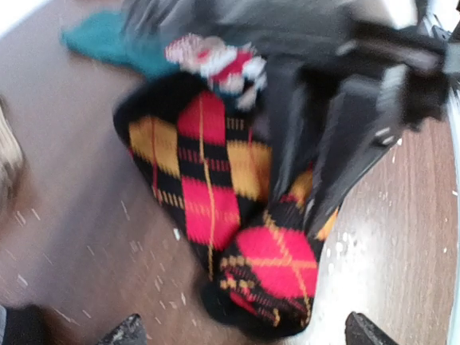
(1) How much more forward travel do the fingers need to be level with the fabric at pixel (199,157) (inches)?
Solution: 3.9
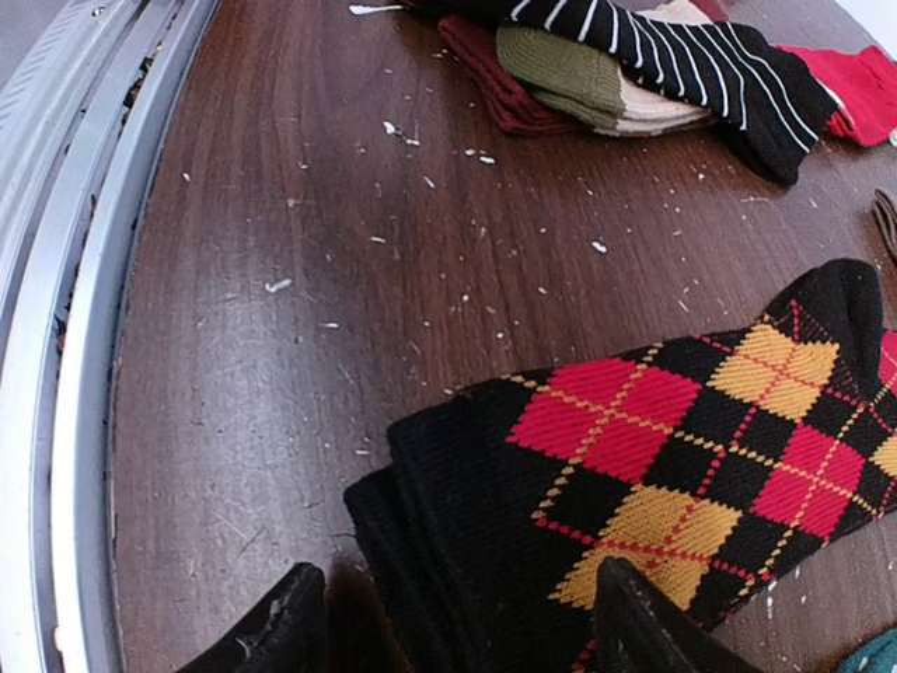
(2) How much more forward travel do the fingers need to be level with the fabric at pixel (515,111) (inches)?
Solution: 4.4
